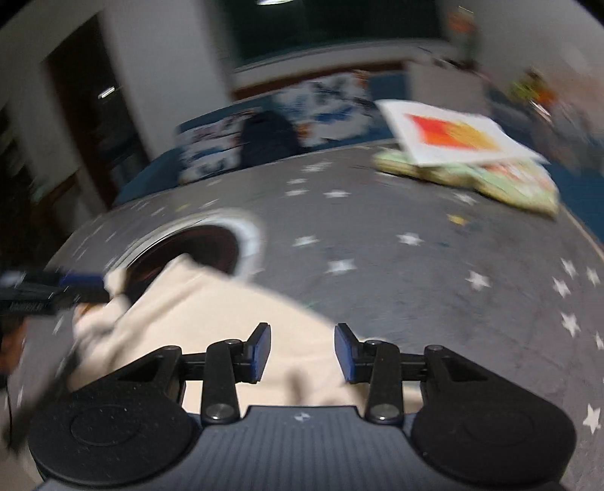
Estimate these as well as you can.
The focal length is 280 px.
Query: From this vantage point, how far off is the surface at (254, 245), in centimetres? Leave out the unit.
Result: 36.9
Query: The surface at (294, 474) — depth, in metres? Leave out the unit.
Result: 0.038
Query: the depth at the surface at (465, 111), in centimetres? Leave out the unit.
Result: 137.9
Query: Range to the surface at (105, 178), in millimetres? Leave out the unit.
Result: 2290
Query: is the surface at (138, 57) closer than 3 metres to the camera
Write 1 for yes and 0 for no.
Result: 1
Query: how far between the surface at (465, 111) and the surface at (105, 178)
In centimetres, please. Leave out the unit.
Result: 319.5
